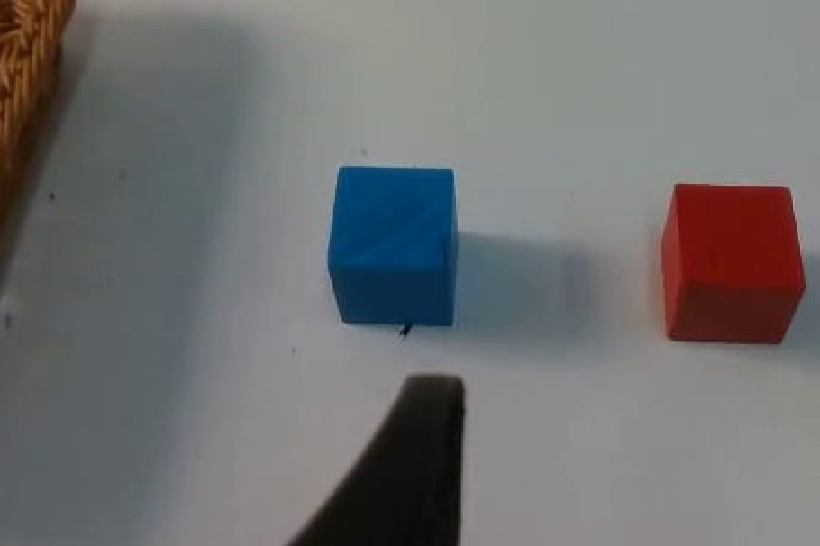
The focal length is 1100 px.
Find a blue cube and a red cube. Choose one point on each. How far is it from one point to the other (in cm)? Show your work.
Blue cube: at (395, 247), depth ≈ 42.1 cm
Red cube: at (734, 262), depth ≈ 41.9 cm
Offset in the image plane ≈ 12.9 cm
Depth offset = 42.1 − 41.9 = 0.2 cm
Straight-line distance = √(offset in the image plane² + depth offset²) = √(12.9² + 0.2²) = 12.9 cm
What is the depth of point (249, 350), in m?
0.446
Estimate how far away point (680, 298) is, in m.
0.425
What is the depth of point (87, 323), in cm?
45.1
